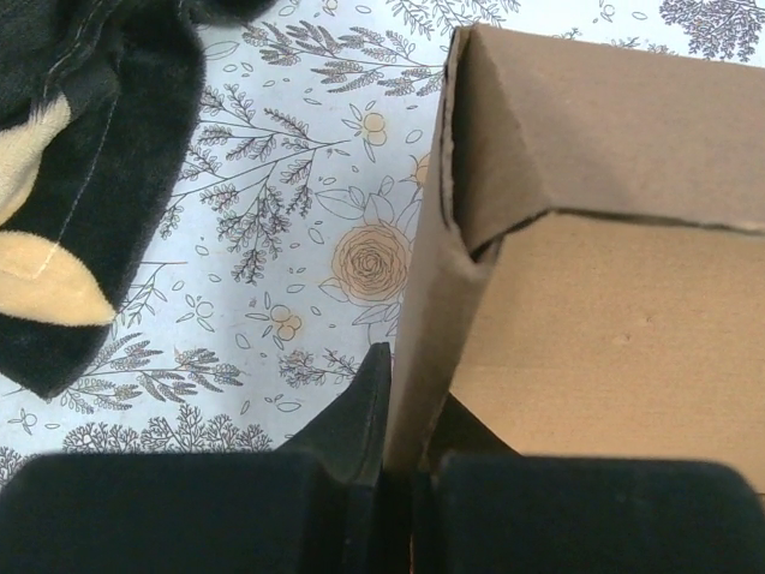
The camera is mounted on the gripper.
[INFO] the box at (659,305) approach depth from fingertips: 1.8 cm
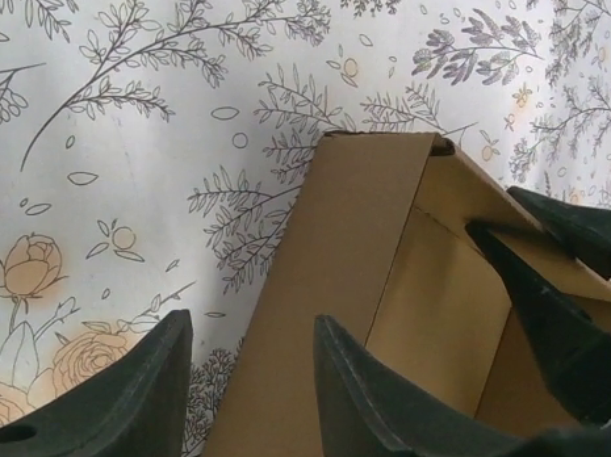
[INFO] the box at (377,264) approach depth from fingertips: 3.4 cm
